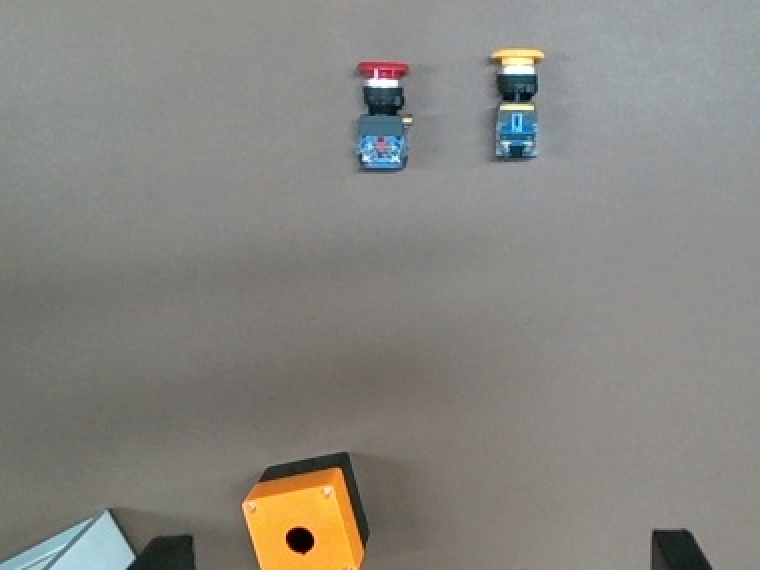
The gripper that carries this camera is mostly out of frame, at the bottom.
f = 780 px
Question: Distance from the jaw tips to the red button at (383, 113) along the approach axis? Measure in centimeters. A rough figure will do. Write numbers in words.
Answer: forty-two centimetres

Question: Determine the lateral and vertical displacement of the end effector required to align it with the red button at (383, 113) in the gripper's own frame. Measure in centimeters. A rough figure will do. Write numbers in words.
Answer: five centimetres to the left, then twelve centimetres up

